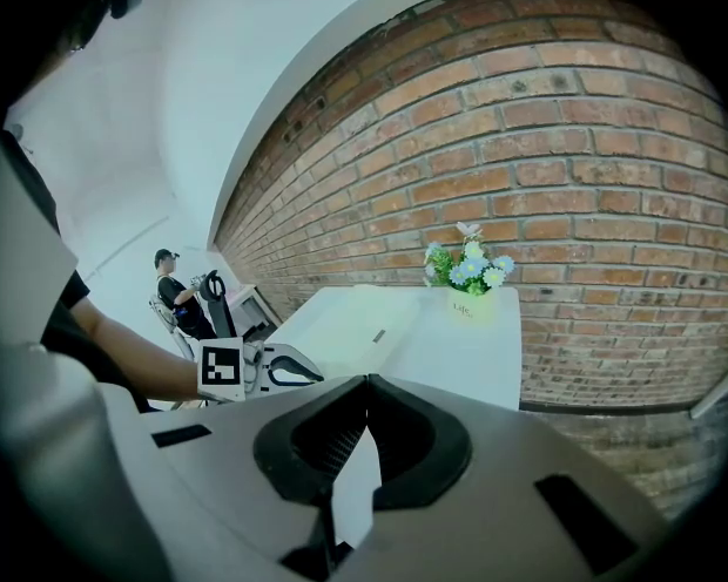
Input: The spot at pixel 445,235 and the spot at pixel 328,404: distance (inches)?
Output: Approximately 18.5 in.
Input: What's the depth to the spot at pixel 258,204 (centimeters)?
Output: Close to 82.8 cm.
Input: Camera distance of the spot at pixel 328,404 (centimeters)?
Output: Roughly 6.9 cm from the viewpoint.
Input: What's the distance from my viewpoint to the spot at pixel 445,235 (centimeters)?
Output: Looks like 43.0 cm.
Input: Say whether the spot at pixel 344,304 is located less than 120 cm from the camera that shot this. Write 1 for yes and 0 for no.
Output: 1
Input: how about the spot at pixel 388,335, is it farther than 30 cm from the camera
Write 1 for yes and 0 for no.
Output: 1
